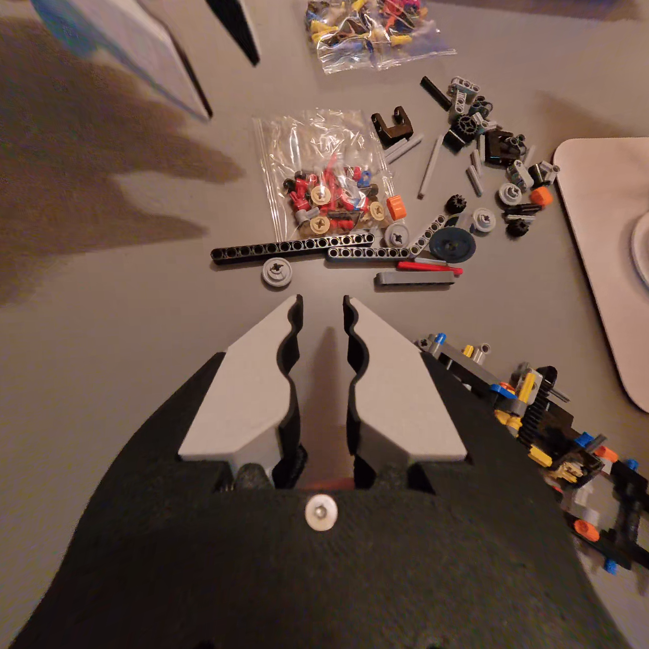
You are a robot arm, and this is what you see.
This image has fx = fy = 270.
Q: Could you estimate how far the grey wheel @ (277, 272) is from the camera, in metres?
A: 0.166 m.
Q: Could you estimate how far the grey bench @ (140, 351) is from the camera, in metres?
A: 0.153 m.
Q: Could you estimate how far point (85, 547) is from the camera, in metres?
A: 0.048 m.
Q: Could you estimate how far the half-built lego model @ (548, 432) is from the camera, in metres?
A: 0.173 m.
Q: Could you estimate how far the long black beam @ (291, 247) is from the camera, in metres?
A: 0.171 m.
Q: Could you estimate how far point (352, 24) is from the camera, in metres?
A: 0.206 m.
